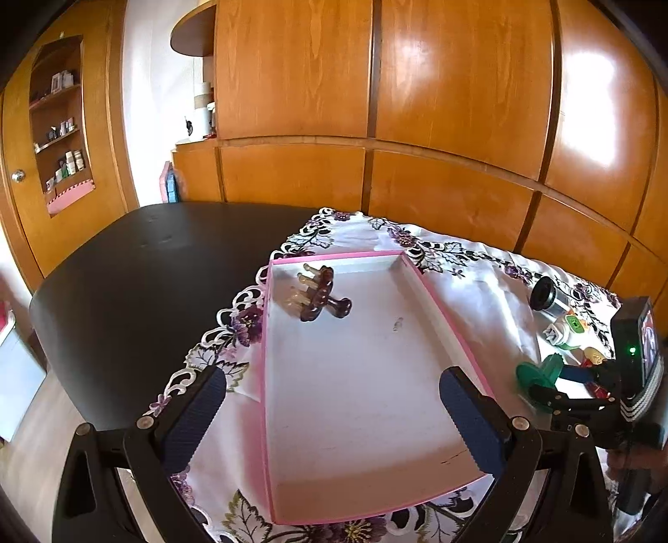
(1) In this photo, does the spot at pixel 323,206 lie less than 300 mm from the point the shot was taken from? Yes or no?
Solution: no
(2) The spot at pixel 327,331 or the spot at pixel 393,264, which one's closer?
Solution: the spot at pixel 327,331
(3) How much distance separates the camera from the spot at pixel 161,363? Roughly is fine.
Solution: approx. 238 mm
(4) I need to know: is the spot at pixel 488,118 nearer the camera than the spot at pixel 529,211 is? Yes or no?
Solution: yes
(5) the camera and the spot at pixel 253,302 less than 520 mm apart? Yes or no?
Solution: yes
